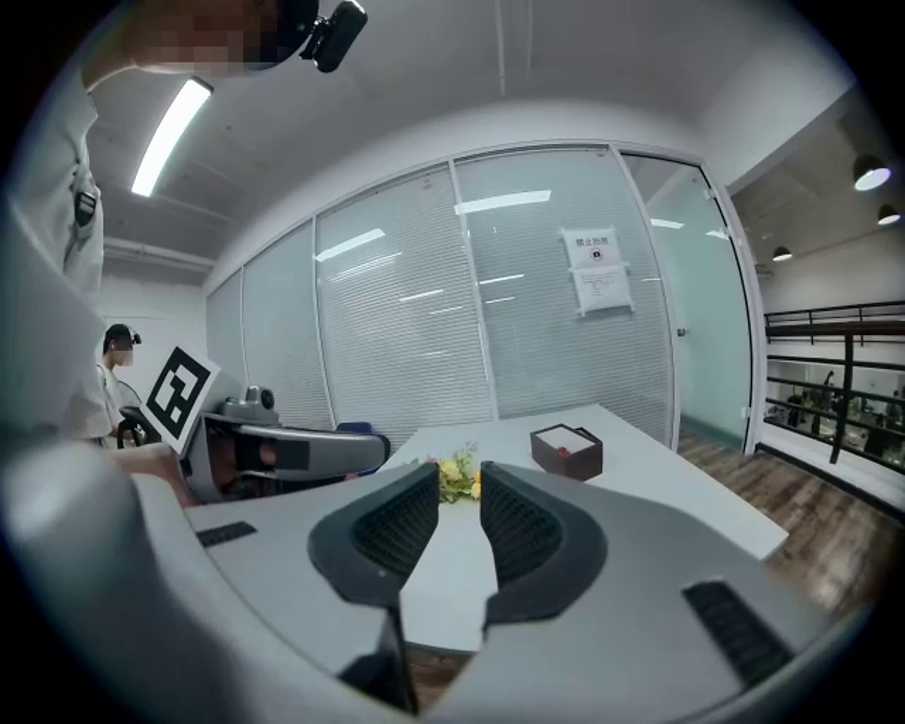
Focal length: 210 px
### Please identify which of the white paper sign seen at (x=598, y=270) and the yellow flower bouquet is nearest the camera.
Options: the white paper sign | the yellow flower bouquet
the yellow flower bouquet

